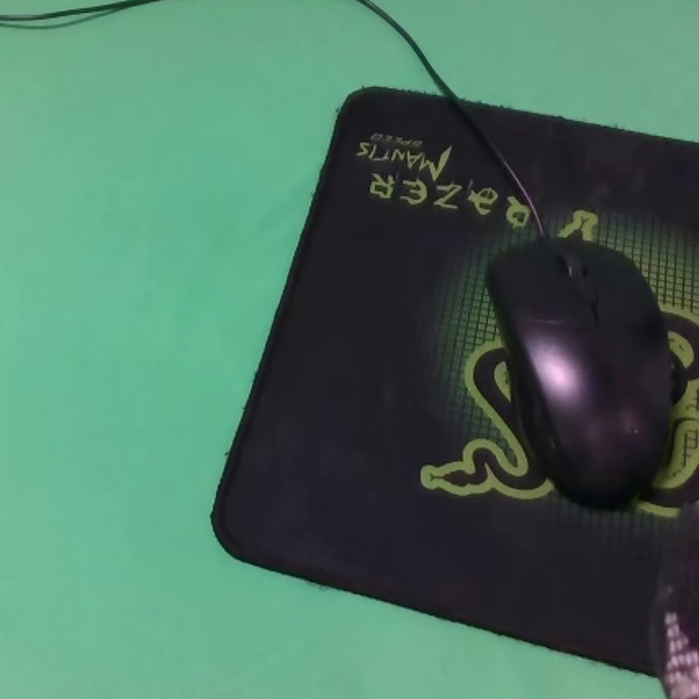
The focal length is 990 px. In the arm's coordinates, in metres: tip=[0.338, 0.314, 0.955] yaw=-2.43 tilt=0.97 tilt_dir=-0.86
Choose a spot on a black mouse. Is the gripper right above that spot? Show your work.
Black mouse: at (580, 320)
Going straight down, the gripper lands: below the picture
Gap right in the picture ≈ 0.137 m
Gap up in the picture ≈ 0.166 m
Picture right, in the arm's axes = (cos(yaw), sin(yaw)) = (cos(-2.43), sin(-2.43)) = (-0.757, -0.653)
Picture up, in the arm's axes = (-sin(yaw), cos(yaw)) = (0.653, -0.757)
Move = gap right × picture right + gap up × picture up = 0.137 × (-0.757, -0.653) + 0.166 × (0.653, -0.757) = (0.005, -0.215) m
New position = tip + move = (0.338, 0.314) + (0.005, -0.215) = (0.343, 0.099) m
Distance to move = √(0.005² + (-0.215)²) = 0.215 m
Lined up (within 0.02 m)? 0.215 ≥ 0.02, so no
